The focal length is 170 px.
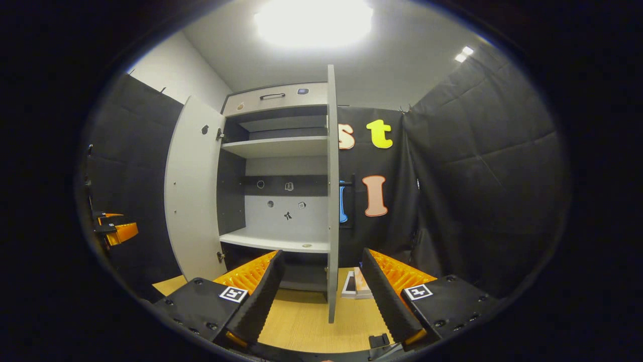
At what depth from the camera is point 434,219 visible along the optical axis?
450 millimetres

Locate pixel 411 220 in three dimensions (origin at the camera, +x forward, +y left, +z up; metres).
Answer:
(0.552, -0.346, -0.160)

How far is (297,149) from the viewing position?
487mm

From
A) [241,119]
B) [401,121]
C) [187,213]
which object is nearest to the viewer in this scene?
[187,213]

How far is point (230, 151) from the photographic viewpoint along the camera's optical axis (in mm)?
483

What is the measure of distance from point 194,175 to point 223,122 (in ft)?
0.740

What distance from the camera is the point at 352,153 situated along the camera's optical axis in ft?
2.103

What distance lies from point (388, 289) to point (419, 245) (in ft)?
1.843

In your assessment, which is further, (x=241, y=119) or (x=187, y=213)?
(x=241, y=119)

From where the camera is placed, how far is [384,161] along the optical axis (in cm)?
62.4

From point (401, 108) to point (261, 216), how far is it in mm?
855

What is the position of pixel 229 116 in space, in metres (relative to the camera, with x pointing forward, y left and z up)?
(0.433, 0.311, 0.258)

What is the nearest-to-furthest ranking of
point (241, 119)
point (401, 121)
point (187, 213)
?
point (187, 213) < point (241, 119) < point (401, 121)

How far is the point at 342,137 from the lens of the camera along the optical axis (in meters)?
0.657

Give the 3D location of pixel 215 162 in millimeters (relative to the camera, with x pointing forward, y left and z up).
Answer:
(427, 340, 80)

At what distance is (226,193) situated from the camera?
0.481 metres

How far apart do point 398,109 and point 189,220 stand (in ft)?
3.229

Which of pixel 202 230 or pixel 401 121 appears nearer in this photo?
pixel 202 230

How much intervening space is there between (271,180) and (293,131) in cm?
22.0

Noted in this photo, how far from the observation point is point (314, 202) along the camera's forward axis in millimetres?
550

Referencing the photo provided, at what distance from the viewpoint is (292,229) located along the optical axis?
1.803 feet

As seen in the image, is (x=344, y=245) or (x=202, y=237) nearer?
(x=202, y=237)

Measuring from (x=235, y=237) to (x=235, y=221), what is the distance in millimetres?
90
